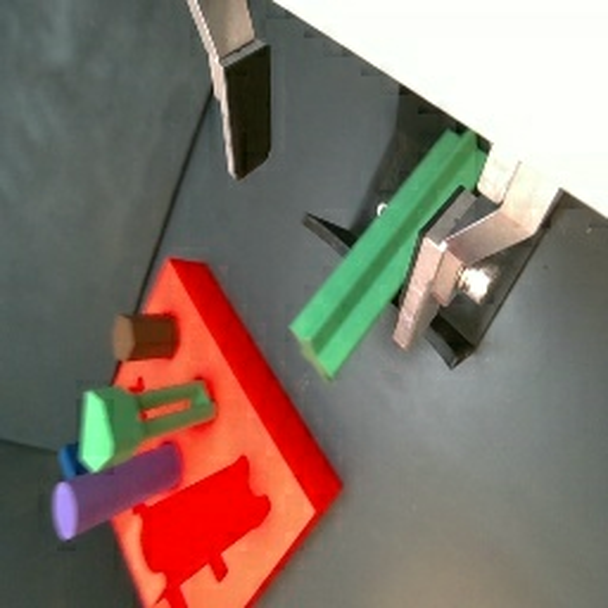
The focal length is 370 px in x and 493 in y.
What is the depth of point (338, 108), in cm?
32.4
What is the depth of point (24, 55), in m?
0.364
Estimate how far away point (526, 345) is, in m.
0.248
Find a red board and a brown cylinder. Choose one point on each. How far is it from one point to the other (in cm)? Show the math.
Red board: at (257, 480), depth ~ 30.7 cm
Brown cylinder: at (134, 336), depth ~ 32.1 cm
Difference across the image ~ 14.0 cm
Depth difference = 32.1 - 30.7 = 1.4 cm
Distance = sqrt(difference across the image**2 + depth difference**2) = sqrt(14.0**2 + 1.4**2) = 14.1 cm
